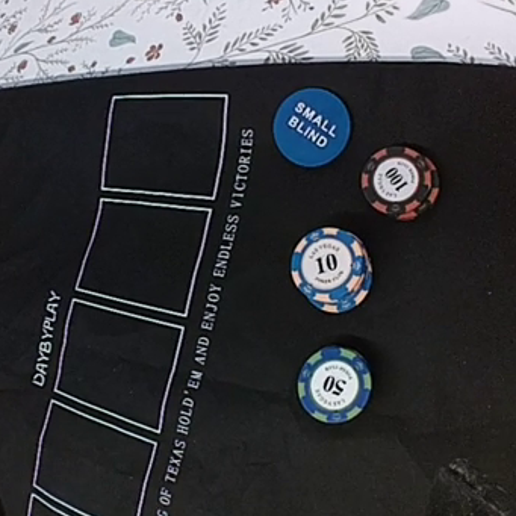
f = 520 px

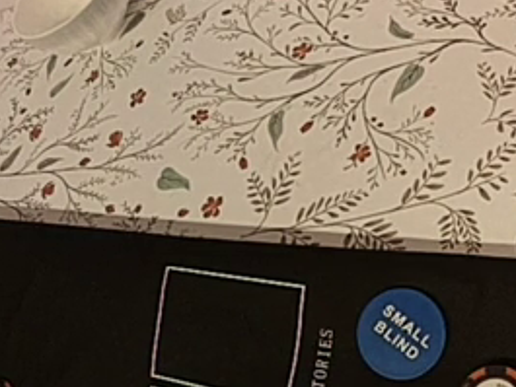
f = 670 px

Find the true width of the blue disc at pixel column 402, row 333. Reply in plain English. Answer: The width across the blue disc at pixel column 402, row 333 works out to 0.047 m.
